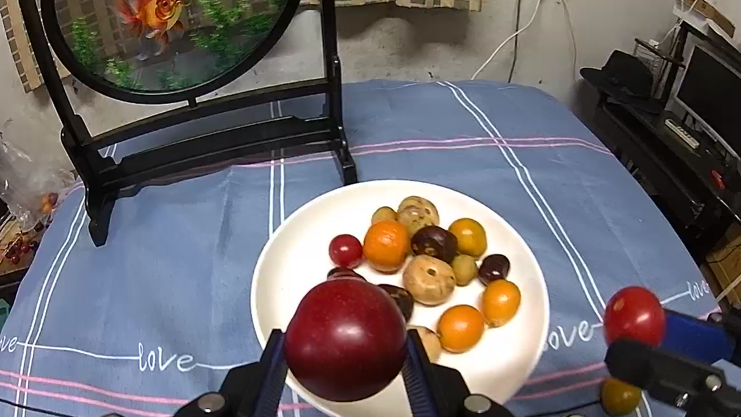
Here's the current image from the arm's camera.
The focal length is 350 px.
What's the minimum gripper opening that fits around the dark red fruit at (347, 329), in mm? About 37 millimetres.
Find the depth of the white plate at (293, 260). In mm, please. About 322 millimetres.
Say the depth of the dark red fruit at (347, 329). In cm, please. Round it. About 10 centimetres.
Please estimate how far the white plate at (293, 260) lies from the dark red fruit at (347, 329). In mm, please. About 229 millimetres.
